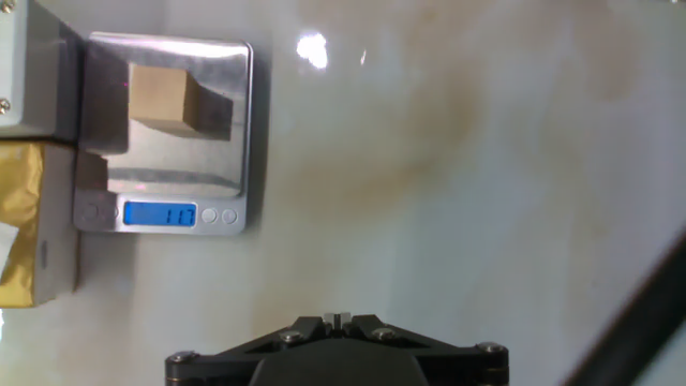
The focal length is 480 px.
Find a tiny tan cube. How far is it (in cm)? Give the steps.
Position in the image: (165, 89)
Edge pixels: (130, 98), (197, 104)
Size in the image = sqrt((197 - 130)**2 + (104 - 98)**2) = 67 px
True size ~ 3.7 cm
Distance = focal length * true size / size in the image = 480 * 3.7 / 67 = 26.5 cm
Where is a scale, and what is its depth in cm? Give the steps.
Position in the image: (163, 181)
Edge pixels: (158, 233), (171, 37)
Size in the image = sqrt((171 - 158)**2 + (233 - 37)**2) = 196 px
True size ~ 12.4 cm
Distance = focal length * true size / size in the image = 480 * 12.4 / 196 = 30.4 cm
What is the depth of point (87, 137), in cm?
30.1
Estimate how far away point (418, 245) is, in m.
0.326
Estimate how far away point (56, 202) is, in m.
0.278
